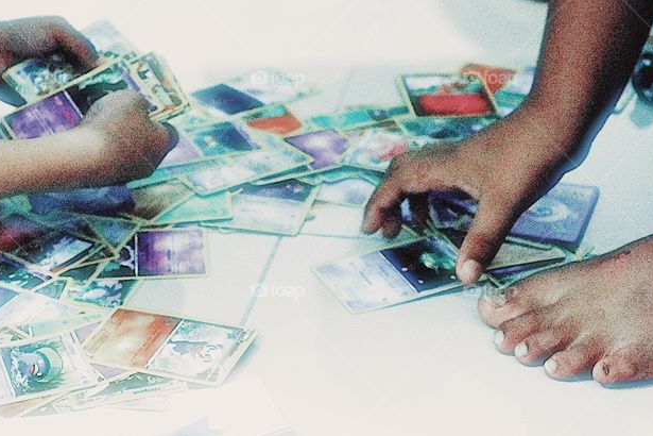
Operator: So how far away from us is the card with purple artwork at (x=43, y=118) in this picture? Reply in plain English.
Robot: Depth: 89.0 cm.
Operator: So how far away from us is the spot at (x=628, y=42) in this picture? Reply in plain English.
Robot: Roughly 78.0 cm.
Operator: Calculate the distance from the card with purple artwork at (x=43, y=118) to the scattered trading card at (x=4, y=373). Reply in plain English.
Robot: I'd say 19.2 cm.
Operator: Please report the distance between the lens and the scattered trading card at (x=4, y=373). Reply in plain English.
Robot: Approximately 74.0 cm.
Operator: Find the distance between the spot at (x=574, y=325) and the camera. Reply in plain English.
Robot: It's 74.1 cm away.
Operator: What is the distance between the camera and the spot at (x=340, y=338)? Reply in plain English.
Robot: Approximately 75.9 cm.
